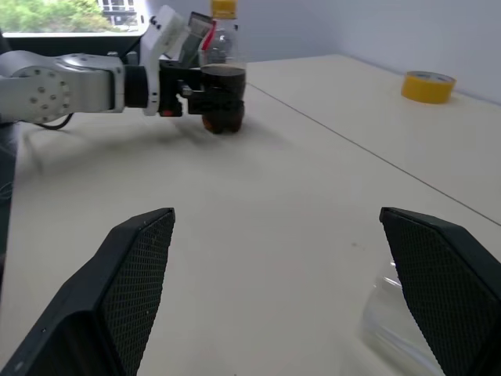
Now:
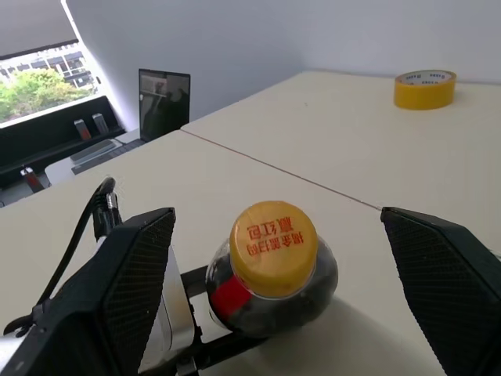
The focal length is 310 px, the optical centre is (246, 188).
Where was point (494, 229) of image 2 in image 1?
[442, 171]
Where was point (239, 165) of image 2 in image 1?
[265, 102]
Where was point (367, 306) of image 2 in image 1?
[342, 187]
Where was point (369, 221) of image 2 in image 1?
[357, 151]
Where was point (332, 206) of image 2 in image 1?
[332, 138]
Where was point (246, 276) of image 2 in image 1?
moved
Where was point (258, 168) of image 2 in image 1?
[280, 106]
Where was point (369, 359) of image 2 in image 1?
[335, 207]
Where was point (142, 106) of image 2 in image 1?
[181, 49]
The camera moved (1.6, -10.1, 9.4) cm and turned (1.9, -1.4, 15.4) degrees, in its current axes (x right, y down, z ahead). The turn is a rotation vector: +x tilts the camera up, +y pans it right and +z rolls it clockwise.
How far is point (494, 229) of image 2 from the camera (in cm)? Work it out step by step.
Match in image 1: (442, 171)
Lens distortion: small
Without the rotation = (442, 171) rotated by (-1.9, 1.4, -15.4) degrees = (441, 128)
Parallax in y = 128 - 229 = -101 px
Pixels from centre = 128 - 188 = -60 px
Depth = (focal length * move down - pixels from centre * move ahead) / parallax = (310 * (-10.1) - (-60) * 9.4) / (-101) = (-3131 - (-564)) / (-101) = -2567 / (-101) = 25.4 cm
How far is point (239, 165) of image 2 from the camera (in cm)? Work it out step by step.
Match in image 1: (265, 102)
Lens distortion: small
Without the rotation = (265, 102) rotated by (-1.9, 1.4, -15.4) degrees = (250, 110)
Parallax in y = 110 - 165 = -55 px
Pixels from centre = 110 - 188 = -78 px
Depth = (focal length * move down - pixels from centre * move ahead) / parallax = (310 * (-10.1) - (-78) * 9.4) / (-55) = (-3131 - (-733.2)) / (-55) = -2397.8 / (-55) = 43.6 cm
